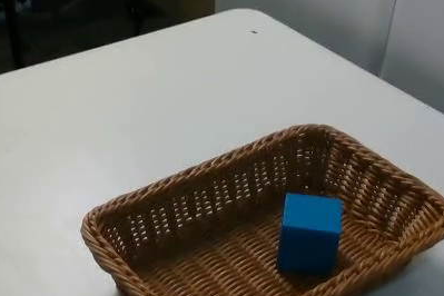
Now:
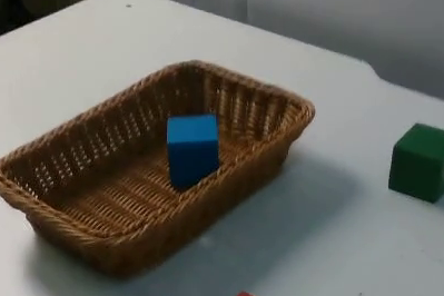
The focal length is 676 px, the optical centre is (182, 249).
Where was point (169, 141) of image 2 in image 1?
[285, 223]
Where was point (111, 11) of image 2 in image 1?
[236, 34]
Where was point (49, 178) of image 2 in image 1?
[144, 232]
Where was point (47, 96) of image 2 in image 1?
[154, 123]
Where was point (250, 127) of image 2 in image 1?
[375, 213]
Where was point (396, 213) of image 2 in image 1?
out of view
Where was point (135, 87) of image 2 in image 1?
[254, 145]
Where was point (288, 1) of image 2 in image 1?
[434, 61]
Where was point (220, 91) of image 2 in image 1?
[347, 165]
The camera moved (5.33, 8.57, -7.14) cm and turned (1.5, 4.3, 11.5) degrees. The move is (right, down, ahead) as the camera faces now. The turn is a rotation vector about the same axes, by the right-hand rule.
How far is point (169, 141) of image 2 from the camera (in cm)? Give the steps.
In image 1: (285, 223)
Lens distortion: small
Corrected for the turn = (285, 223) rotated by (-1.5, -4.3, -11.5) degrees = (228, 226)
Disparity in y = 226 - 141 = 85 px
Pixels from centre = 226 - 249 = -23 px
Depth = (focal length * move down - pixels from centre * move ahead) / disparity = (676 * 8.57 - (-23) * (-7.14)) / 85 = (5793.32 - 164.22) / 85 = 5629.1 / 85 = 66.2 cm
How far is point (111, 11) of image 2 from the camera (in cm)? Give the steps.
In image 1: (236, 34)
Lens distortion: small
Corrected for the turn = (236, 34) rotated by (-1.5, -4.3, -11.5) degrees = (144, 52)
Disparity in y = 52 - 11 = 41 px
Pixels from centre = 52 - 249 = -197 px
Depth = (focal length * move down - pixels from centre * move ahead) / disparity = (676 * 8.57 - (-197) * (-7.14)) / 41 = (5793.32 - 1406.58) / 41 = 4386.74 / 41 = 107.0 cm
